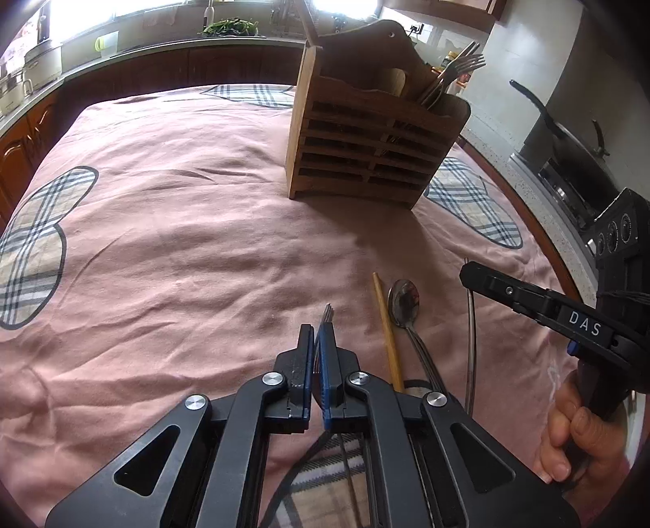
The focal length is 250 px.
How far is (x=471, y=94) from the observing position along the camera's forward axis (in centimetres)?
64.4

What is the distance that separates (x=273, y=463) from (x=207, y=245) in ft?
0.501

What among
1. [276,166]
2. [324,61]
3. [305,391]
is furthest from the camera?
[276,166]

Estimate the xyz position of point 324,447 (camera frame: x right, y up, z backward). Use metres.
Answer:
(0.007, -0.104, -0.116)

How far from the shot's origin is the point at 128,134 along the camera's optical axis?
243 mm

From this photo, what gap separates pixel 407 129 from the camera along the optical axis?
0.178 meters

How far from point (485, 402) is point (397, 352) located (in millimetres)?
99

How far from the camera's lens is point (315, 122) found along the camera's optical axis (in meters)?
0.167

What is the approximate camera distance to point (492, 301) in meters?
0.205

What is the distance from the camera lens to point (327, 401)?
0.233 ft

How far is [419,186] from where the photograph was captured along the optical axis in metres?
0.238

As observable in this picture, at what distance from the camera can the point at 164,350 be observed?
0.409 ft

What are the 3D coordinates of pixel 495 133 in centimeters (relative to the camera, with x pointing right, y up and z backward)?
(62.8, 45.8, -59.7)

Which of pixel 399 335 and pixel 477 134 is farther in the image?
pixel 477 134

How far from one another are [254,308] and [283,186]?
0.422 ft

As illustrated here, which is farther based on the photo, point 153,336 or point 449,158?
point 449,158

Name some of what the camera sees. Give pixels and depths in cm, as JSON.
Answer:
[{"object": "fork", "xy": [327, 315], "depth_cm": 16.3}]

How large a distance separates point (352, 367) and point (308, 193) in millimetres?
180
